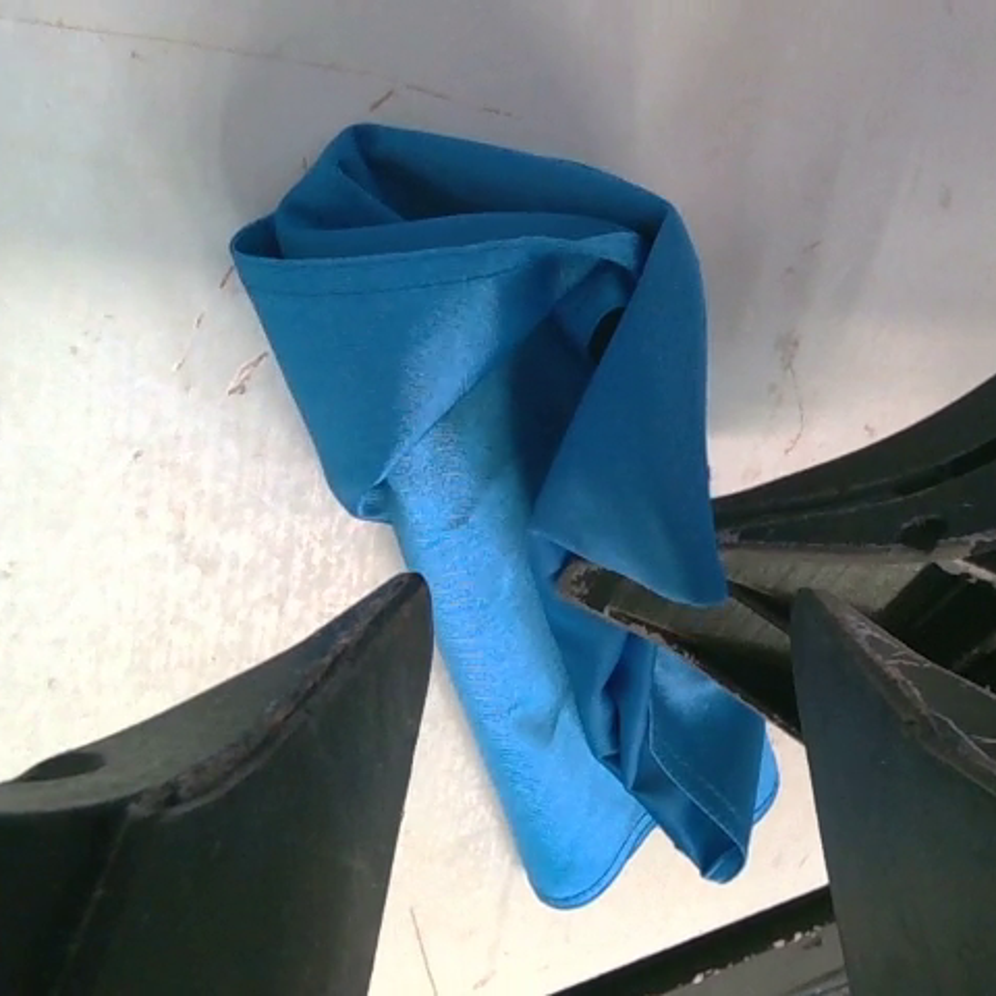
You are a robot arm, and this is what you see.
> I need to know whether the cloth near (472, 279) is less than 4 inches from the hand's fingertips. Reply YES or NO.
YES
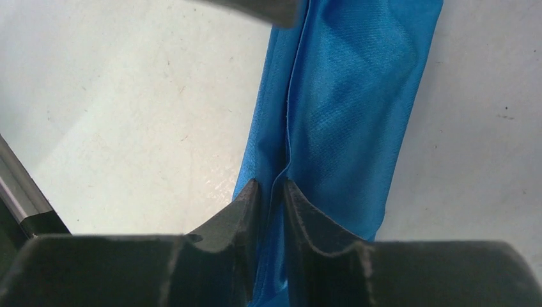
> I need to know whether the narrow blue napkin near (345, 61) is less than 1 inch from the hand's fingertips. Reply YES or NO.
NO
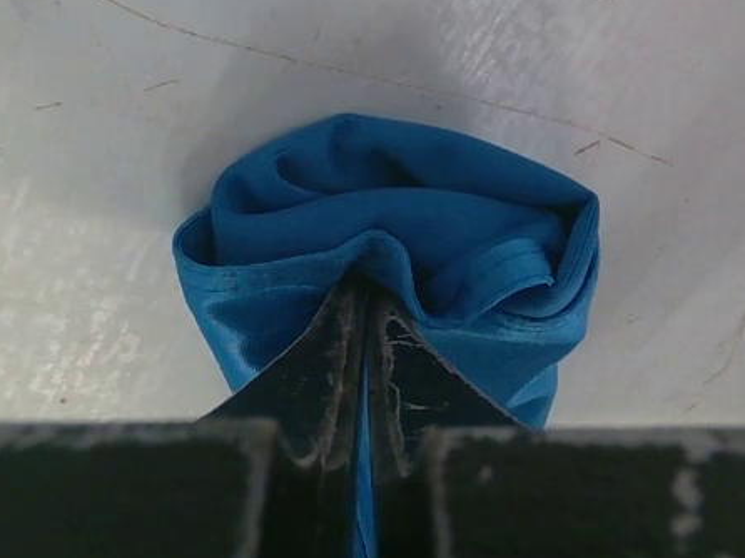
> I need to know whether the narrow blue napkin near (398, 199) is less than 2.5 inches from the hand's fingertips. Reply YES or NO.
YES
